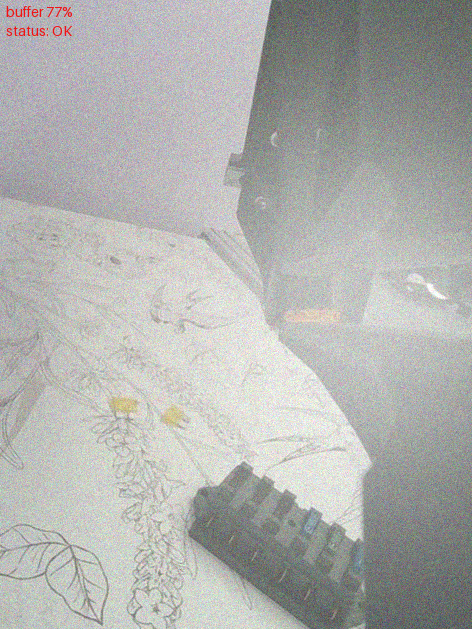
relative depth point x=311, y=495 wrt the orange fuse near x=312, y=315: 17.9 cm
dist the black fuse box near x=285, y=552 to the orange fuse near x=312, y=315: 15.9 cm
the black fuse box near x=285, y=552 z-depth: 25.2 cm
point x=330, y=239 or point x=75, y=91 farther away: point x=75, y=91
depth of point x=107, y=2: 62.1 cm
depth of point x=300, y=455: 37.1 cm
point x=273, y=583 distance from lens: 25.1 cm
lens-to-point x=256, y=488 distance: 28.1 cm
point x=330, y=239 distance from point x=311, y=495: 28.0 cm
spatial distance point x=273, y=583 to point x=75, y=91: 66.2 cm
